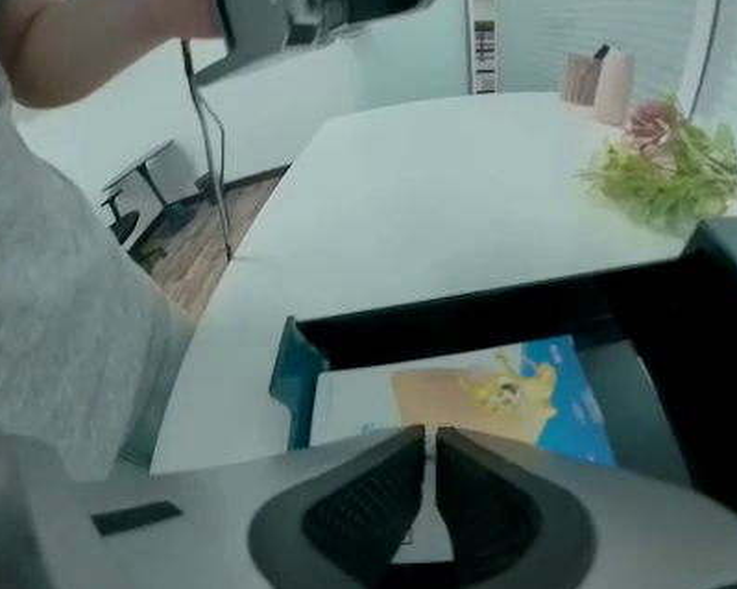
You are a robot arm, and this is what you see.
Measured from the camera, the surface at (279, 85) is 71.5 in away.
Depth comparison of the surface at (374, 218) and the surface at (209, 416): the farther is the surface at (374, 218).
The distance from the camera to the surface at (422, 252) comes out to 8.8 in.
